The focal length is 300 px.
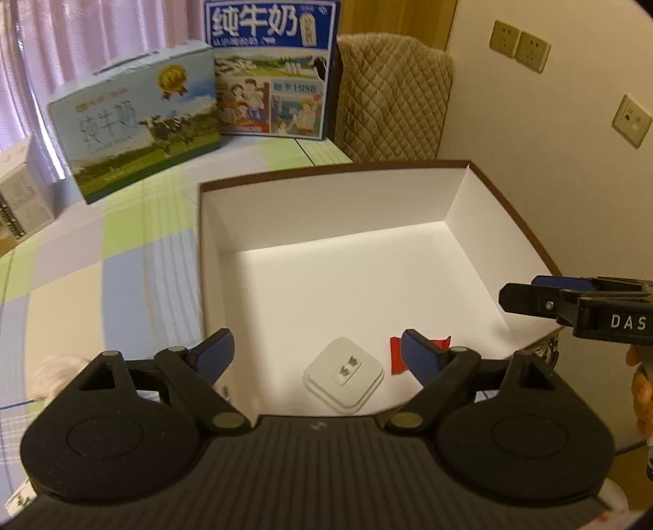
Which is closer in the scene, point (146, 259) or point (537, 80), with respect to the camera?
point (146, 259)

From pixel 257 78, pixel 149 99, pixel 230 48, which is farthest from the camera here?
pixel 257 78

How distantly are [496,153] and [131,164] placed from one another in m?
0.861

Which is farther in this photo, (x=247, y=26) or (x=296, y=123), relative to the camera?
(x=296, y=123)

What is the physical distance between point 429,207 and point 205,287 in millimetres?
323

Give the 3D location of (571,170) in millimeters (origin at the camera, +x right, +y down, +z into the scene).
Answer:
(601, -214, 515)

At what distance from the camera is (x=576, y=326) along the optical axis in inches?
4.67

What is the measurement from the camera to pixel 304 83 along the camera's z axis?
0.468 metres

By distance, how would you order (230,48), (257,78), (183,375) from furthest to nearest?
(257,78), (230,48), (183,375)

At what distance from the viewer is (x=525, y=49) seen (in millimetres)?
476

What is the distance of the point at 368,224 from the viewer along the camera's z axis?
1.323ft

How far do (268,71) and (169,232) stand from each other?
1.043 feet

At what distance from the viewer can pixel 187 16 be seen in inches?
33.88

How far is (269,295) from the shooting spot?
0.344 m

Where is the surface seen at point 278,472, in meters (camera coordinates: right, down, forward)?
(-0.007, 0.039, 0.045)

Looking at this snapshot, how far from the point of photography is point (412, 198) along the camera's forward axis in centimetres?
38.6

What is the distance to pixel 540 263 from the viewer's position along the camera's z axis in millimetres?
274

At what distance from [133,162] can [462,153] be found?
33.62 inches

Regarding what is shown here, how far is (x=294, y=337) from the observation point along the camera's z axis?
1.035ft

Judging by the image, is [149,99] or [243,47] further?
[243,47]

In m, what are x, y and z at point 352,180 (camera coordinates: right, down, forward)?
(0.037, -0.090, 0.334)

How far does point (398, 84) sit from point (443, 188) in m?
0.432

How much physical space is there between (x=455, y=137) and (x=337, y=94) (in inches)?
17.12
